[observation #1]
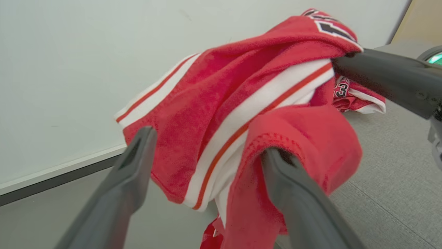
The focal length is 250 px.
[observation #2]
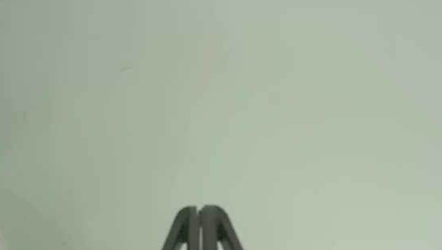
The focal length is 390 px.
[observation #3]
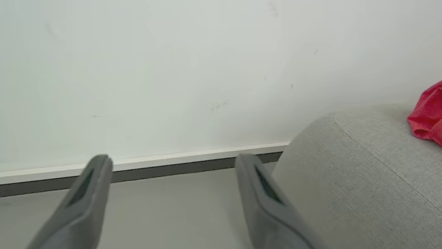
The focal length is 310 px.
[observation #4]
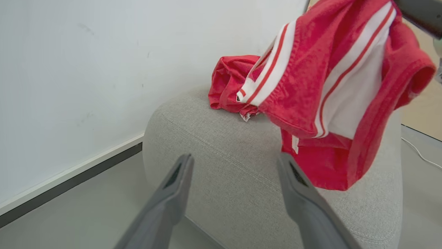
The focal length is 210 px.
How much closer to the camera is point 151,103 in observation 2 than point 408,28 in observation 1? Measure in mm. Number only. 760
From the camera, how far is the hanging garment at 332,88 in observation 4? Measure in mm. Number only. 181
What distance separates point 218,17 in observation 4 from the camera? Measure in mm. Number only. 832
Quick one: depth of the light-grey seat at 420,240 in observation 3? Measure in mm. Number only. 418
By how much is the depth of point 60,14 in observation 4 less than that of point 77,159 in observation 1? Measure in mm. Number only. 225
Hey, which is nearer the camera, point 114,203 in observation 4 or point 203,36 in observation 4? point 114,203 in observation 4
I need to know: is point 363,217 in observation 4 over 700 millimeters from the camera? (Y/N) N
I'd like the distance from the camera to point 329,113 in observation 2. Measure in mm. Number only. 671
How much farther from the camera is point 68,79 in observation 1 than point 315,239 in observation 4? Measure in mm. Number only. 481
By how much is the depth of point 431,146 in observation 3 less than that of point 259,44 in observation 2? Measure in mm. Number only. 124
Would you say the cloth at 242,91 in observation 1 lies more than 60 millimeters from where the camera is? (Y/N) Y
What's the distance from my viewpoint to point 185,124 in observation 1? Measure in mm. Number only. 145
